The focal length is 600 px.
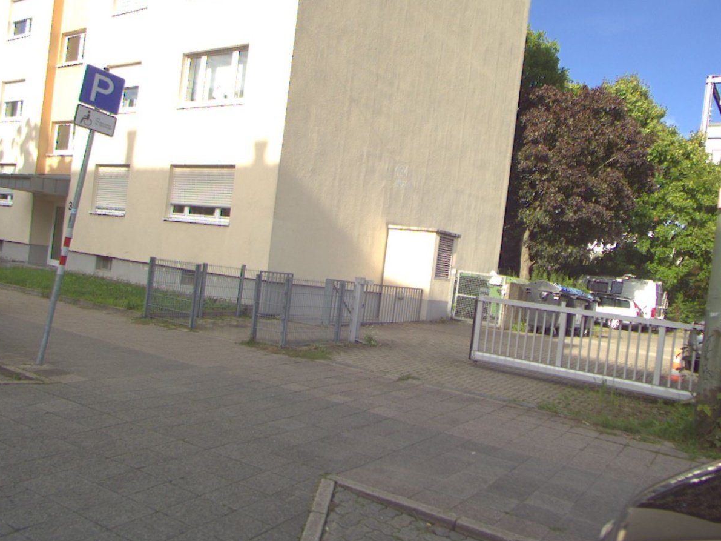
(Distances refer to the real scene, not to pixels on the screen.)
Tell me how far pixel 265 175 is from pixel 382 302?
5180mm

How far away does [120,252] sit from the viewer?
16817 mm

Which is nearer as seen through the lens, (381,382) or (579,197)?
(381,382)

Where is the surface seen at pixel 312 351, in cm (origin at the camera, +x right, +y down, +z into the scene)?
(-75, 123, 937)

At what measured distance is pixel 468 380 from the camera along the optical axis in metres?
8.53

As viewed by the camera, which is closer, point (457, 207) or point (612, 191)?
point (457, 207)

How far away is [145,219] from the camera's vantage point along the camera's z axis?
16184mm

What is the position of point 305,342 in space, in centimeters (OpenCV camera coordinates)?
(-93, 119, 1023)

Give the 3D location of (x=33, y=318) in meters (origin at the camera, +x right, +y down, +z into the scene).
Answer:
(-5.25, 0.75, 9.91)

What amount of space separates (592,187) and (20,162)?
20150mm

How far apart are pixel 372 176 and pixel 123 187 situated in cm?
705

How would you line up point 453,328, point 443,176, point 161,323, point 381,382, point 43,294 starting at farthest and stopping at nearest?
point 443,176, point 453,328, point 43,294, point 161,323, point 381,382

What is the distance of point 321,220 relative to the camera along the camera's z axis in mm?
14614

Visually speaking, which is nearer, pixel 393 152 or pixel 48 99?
pixel 393 152

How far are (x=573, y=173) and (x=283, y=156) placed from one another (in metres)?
12.7

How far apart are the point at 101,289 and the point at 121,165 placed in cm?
467

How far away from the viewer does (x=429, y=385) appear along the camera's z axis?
7831 millimetres

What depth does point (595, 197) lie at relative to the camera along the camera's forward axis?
2264cm

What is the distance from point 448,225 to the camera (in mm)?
19635

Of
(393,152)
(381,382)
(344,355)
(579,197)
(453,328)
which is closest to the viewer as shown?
(381,382)

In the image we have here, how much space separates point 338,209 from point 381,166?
2126mm

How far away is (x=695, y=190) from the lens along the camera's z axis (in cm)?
3144

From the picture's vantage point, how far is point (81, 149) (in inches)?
721
